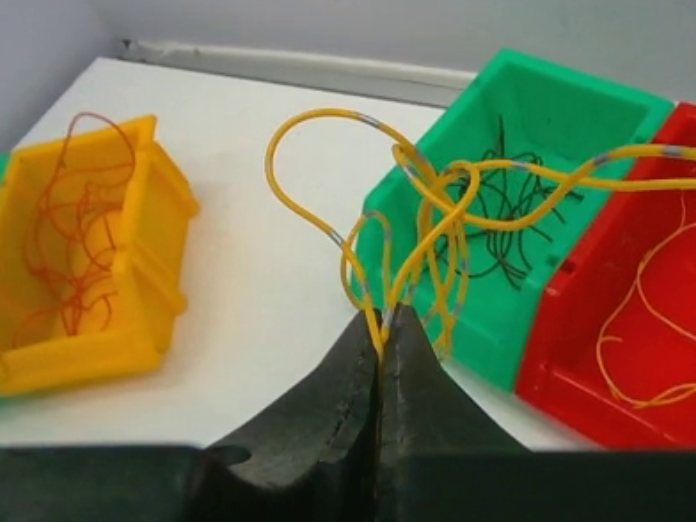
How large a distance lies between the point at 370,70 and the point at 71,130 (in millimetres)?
295

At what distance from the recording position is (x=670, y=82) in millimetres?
466

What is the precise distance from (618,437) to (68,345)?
0.337 m

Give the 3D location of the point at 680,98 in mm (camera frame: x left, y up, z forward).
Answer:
(-236, 115, 473)

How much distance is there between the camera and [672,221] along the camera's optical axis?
0.392 meters

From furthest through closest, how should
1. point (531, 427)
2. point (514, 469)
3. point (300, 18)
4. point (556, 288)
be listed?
point (300, 18), point (531, 427), point (556, 288), point (514, 469)

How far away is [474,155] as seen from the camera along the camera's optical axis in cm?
44.4

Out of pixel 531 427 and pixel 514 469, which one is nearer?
pixel 514 469

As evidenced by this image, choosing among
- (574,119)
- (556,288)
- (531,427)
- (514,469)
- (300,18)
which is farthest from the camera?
(300,18)

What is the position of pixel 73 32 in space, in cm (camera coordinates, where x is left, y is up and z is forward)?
(28.5, 23.9, 74.8)

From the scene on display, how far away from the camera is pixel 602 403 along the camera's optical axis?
32.7cm

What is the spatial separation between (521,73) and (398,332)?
344 mm

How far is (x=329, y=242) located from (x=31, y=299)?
21.8cm

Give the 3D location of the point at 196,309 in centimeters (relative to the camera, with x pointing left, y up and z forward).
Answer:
(10.6, -3.4, 50.7)

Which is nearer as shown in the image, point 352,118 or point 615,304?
point 615,304

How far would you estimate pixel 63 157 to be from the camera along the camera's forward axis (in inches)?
21.24

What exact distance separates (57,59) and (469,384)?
57.4 cm

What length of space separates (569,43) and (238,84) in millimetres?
302

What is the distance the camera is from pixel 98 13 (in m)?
0.766

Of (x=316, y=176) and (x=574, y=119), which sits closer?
(x=574, y=119)

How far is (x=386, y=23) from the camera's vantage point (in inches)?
22.22

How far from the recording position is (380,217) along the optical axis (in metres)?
0.404

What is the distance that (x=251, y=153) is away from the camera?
0.583 m
